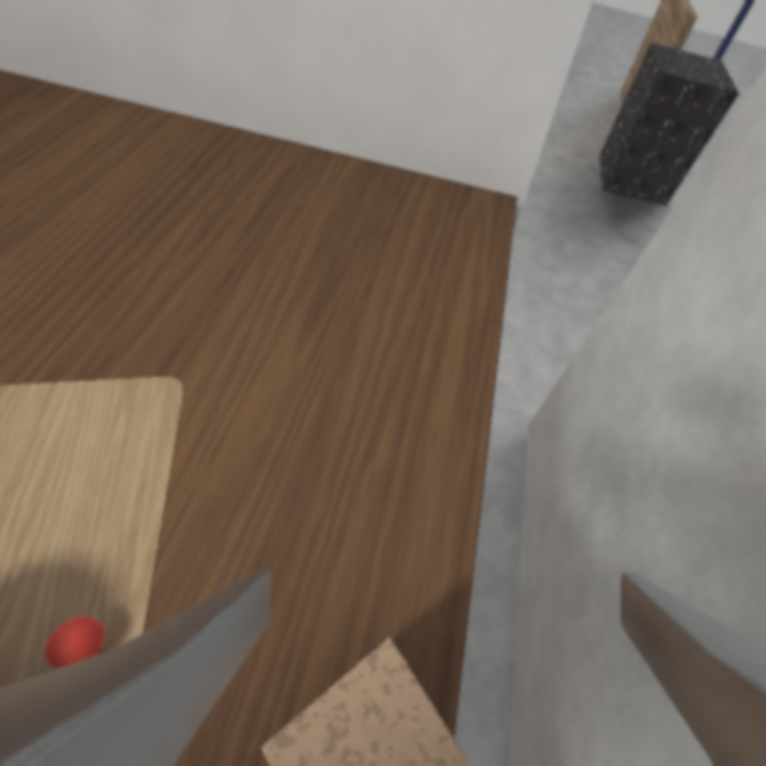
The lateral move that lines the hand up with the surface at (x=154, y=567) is 189 mm left.
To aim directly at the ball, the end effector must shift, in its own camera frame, down.
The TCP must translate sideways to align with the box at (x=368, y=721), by 32 mm left.
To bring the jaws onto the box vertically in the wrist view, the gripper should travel 84 mm down.
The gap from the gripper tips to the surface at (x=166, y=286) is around 421 mm.
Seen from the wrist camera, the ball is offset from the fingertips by 201 mm left.
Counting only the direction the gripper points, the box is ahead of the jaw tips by 64 mm.
